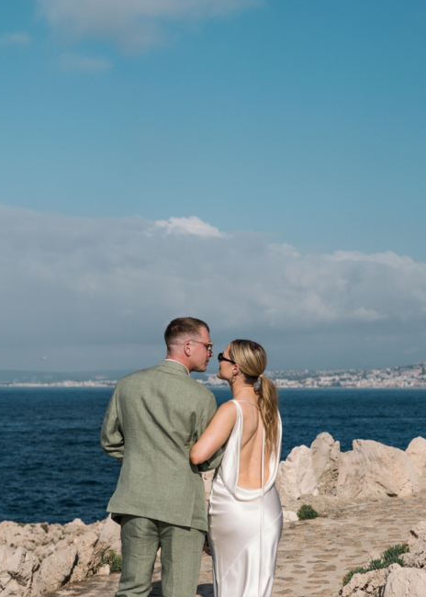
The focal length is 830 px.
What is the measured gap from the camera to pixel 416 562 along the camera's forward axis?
9.27 m

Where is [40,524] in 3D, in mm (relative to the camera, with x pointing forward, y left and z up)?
(14075, 2940, -3918)

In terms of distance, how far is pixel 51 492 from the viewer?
135 feet

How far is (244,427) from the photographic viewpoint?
6.30 metres

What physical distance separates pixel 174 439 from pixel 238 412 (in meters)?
0.52

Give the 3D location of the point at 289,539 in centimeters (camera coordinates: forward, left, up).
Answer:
(1317, -125, -397)

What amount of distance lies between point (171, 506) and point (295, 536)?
25.8 ft

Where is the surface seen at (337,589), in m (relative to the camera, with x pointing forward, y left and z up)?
(9.81, -1.53, -3.59)

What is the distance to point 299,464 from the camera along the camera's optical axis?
16.5 metres

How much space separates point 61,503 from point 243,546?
32.7 meters

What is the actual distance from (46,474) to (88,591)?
40.2 meters

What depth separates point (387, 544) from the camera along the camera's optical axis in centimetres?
1224

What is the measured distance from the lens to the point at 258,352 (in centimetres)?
647

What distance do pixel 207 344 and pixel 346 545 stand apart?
7.32 m

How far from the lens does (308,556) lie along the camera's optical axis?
11.8 metres

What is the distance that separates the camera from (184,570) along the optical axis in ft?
20.1

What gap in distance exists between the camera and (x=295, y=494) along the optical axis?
16.1 m
